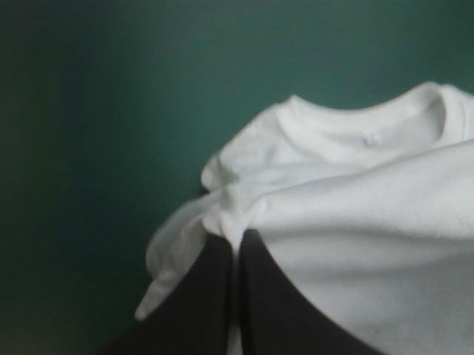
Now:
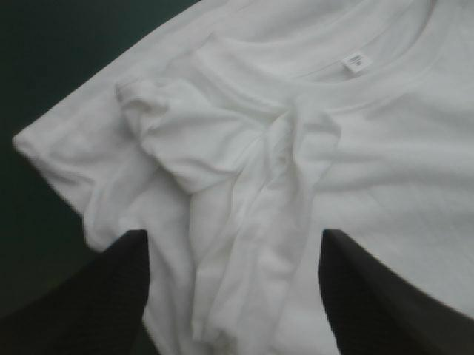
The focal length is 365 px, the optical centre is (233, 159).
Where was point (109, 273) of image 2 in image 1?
on the gripper
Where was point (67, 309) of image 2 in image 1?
on the gripper
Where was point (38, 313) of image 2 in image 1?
on the gripper
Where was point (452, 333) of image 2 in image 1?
on the gripper
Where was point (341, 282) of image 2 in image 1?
on the gripper
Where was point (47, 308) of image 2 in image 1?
on the gripper
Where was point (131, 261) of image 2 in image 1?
on the gripper
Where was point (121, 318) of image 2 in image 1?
on the gripper
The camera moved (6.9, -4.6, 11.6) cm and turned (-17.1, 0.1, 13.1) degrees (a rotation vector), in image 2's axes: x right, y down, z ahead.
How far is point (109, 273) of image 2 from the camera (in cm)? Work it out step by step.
In image 1: it moves with the camera, so can't triangulate
Depth ≈ 8.8 cm
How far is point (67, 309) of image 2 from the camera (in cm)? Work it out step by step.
In image 1: it moves with the camera, so can't triangulate
Depth ≈ 7.3 cm
